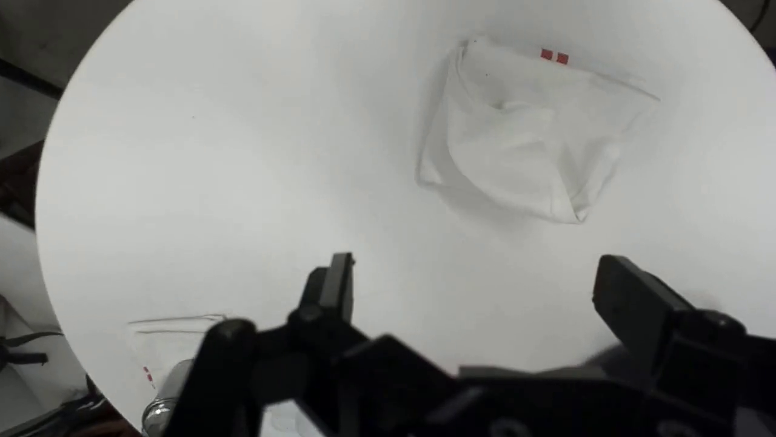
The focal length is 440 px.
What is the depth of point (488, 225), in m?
0.490
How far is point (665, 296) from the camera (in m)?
0.130
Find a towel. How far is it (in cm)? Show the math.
Location: (537, 119)
Edge pixels: (440, 104), (619, 155)
Size in pixels = √((619 - 440)² + (155 - 104)²) = 186 px
Actual size ≈ 17.8 cm
Depth = focal length · actual size / size in pixels = 440 · 17.8 / 186 = 42.1 cm
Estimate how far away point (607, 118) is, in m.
0.415
